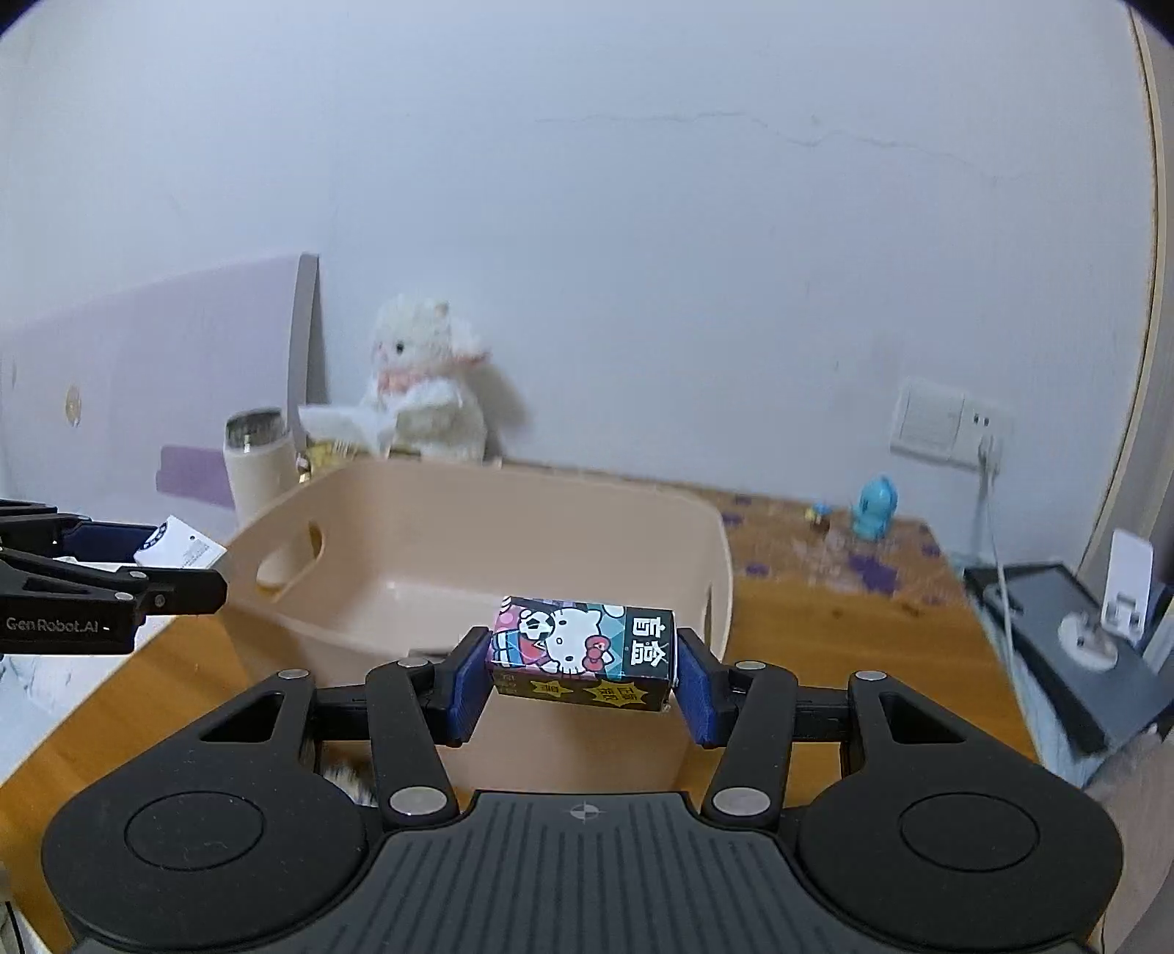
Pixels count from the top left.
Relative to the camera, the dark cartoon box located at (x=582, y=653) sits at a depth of 12.5 centimeters.
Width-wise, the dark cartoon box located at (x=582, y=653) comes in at 2.5 centimeters.
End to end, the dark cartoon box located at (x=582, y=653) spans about 4.3 centimeters.
